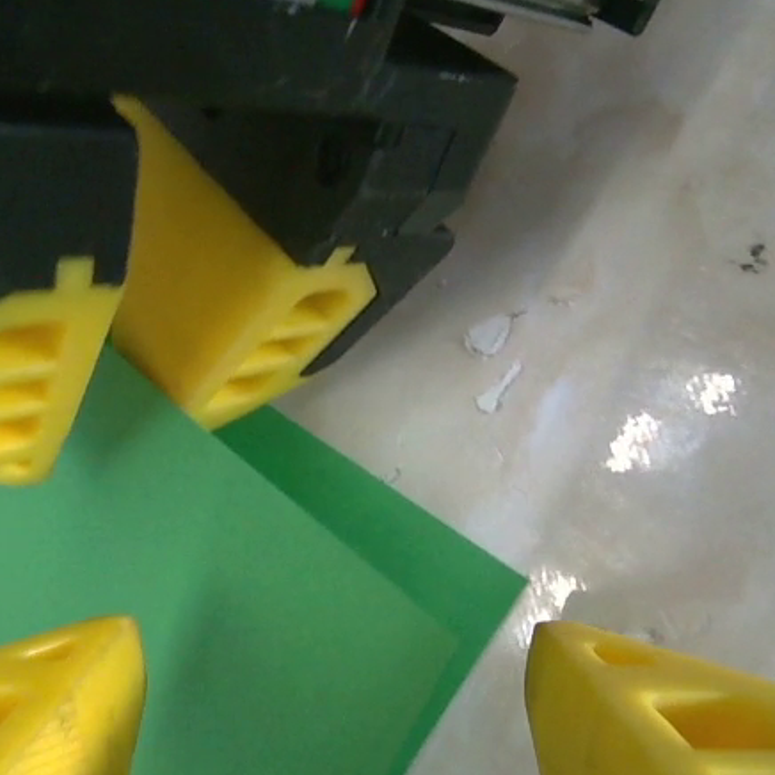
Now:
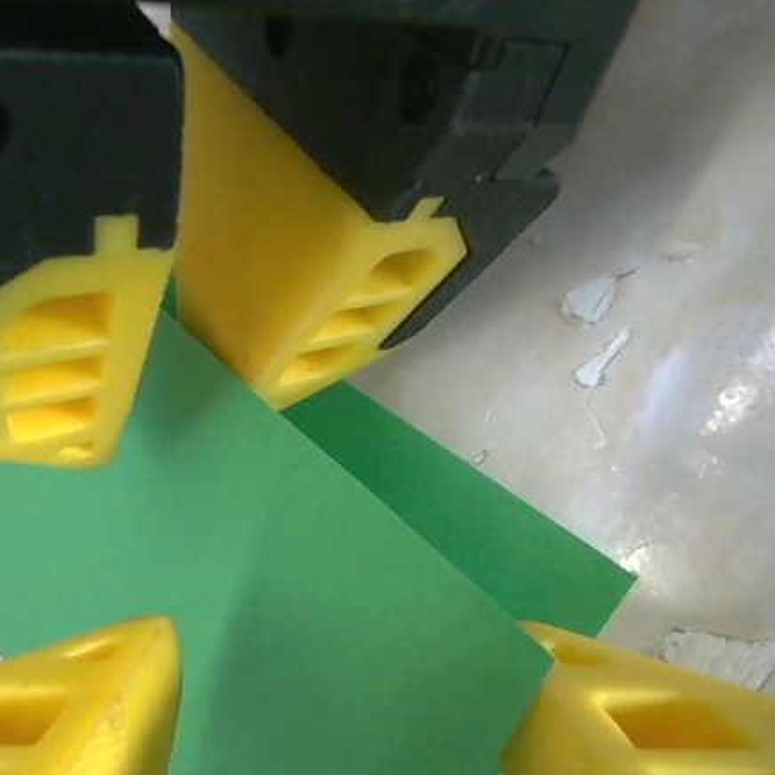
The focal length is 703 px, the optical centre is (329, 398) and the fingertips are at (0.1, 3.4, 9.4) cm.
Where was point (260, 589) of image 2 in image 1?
[193, 594]
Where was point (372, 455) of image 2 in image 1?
[297, 473]
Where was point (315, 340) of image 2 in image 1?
[242, 367]
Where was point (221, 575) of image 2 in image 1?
[156, 582]
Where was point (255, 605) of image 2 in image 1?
[188, 608]
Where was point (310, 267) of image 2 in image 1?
[239, 303]
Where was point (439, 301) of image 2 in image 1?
[353, 334]
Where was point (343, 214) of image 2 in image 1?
[270, 258]
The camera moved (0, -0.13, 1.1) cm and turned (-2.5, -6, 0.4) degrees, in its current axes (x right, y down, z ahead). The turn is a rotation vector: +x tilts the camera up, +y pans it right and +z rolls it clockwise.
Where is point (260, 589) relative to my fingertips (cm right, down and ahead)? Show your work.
Same point in image 1: (193, 594)
Lens distortion: small
Corrected for the turn = (193, 594) rotated by (2.5, 6, -0.4) degrees = (270, 559)
Disparity in y = 559 - 589 = -30 px
Pixels from centre = 559 - 398 = 161 px
Depth = (focal length × move down - pixels from centre × move ahead) / disparity = (703 × (-0.13) - 161 × 1.1) / (-30) = (-91.39 - 177.1) / (-30) = -268.49 / (-30) = 8.9 cm
Right of the camera = (x - centre x) × depth / focal length = (260 - 329) × 8.9 / 703 = -0.9 cm
Down from the camera = (y - centre y) × depth / focal length = (589 - 398) × 8.9 / 703 = 2.4 cm
From the fingertips = (right, down, depth) - fingertips = (-0.9, 2.4, 8.9) - (0.1, 3.4, 9.4) = (-1.0, -1.0, -0.5) cm
Between the fingers? maybe
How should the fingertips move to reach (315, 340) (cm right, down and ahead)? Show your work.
Same point in image 1: (242, 367)
Lens distortion: small
Corrected for the turn = (242, 367) rotated by (2.5, 6, -0.4) degrees = (316, 337)
Disparity in y = 337 - 340 = -3 px, too small to triangulate
Depth ≈ 9.3 cm
Right of the camera = (x - centre x) × depth / focal length = (315 - 329) × 9.3 / 703 = -0.2 cm
Down from the camera = (y - centre y) × depth / focal length = (340 - 398) × 9.3 / 703 = -0.8 cm
From the fingertips = (right, down, depth) - fingertips = (-0.2, -0.8, 9.3) - (0.1, 3.4, 9.4) = (-0.3, -4.2, -0.1) cm
Between the fingers? no
